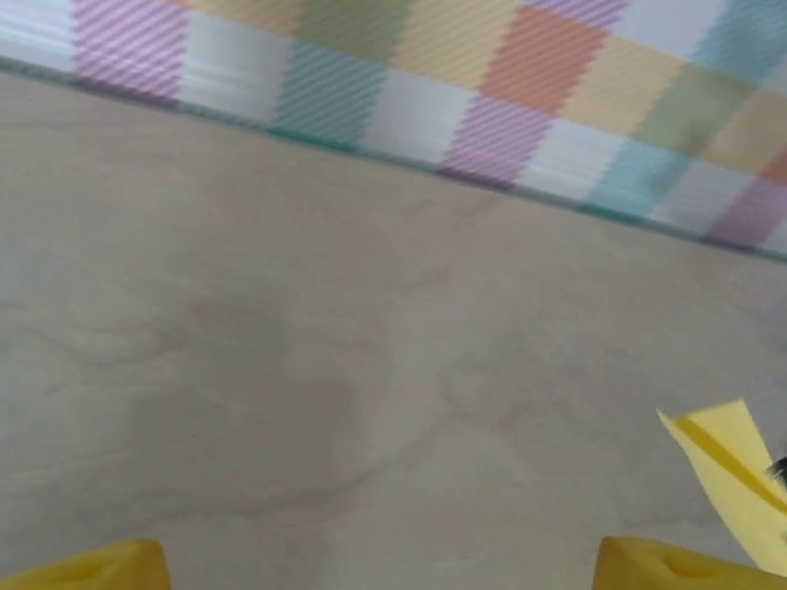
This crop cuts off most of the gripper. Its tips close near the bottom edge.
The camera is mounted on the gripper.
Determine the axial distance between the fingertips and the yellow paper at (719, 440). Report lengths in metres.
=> 0.202
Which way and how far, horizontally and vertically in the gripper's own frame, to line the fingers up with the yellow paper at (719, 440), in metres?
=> right 0.179, then down 0.122
